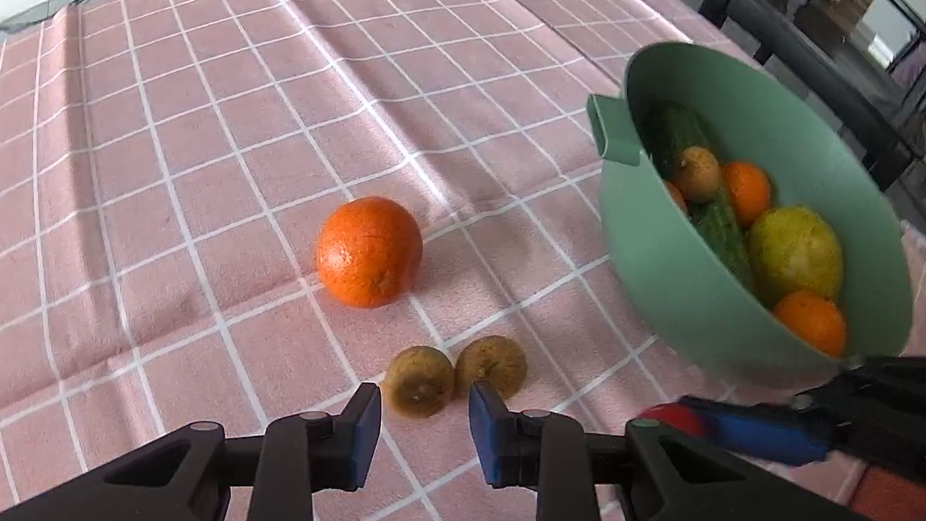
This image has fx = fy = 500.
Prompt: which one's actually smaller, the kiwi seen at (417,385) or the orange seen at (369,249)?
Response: the kiwi

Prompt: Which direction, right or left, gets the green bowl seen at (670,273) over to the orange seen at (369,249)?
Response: left

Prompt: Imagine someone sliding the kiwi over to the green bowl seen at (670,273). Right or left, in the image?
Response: right

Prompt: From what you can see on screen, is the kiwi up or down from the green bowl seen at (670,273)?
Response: down

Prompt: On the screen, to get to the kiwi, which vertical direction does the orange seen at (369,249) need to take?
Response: down

